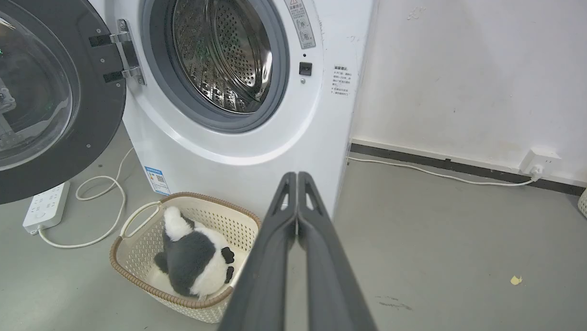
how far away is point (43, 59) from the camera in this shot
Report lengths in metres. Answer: 0.390 m.
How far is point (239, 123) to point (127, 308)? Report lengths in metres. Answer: 0.505 m.
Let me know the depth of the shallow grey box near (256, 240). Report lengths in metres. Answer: Shallow grey box not visible.
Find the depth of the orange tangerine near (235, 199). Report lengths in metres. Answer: Not in this picture.
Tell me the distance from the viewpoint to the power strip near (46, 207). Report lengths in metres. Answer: 0.732 m.
